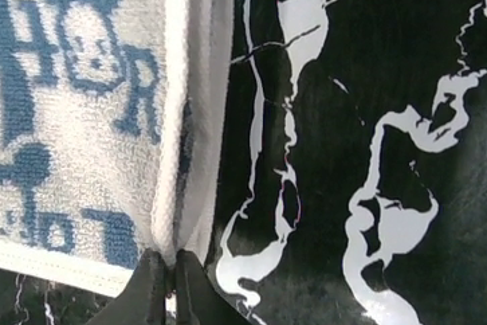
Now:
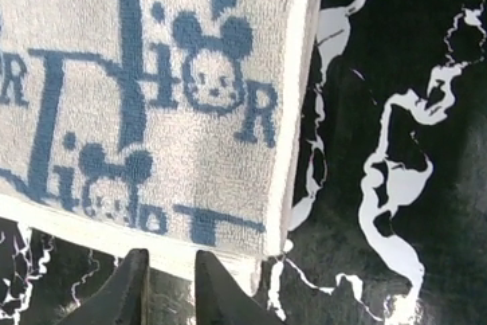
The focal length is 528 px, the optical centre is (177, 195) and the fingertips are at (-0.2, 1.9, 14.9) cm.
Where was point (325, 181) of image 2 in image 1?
[299, 222]
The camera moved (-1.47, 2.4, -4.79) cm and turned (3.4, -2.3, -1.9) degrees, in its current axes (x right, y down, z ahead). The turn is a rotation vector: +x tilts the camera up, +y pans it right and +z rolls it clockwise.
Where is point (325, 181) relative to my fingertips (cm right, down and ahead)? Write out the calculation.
Same point in image 1: (299, 222)
Lens distortion: small
With the camera's turn undone = (299, 222) rotated by (-3.4, 2.3, 1.9) degrees = (321, 258)
Parallax in y = 258 - 181 = 77 px
Pixels from centre = 258 - 195 = 63 px
Depth = (focal length * move down - pixels from centre * move ahead) / parallax = (528 * 2.4 - 63 * (-4.79)) / 77 = (1267.2 - (-301.77)) / 77 = 1568.97 / 77 = 20.4 cm
Right of the camera = (x - centre x) * depth / focal length = (325 - 177) * 20.4 / 528 = 5.7 cm
Down from the camera = (y - centre y) * depth / focal length = (181 - 195) * 20.4 / 528 = -0.5 cm
Offset = (right, down, depth) - fingertips = (5.7, -0.5, 20.4) - (-0.2, 1.9, 14.9) = (5.9, -2.4, 5.5) cm
Between the fingers? no
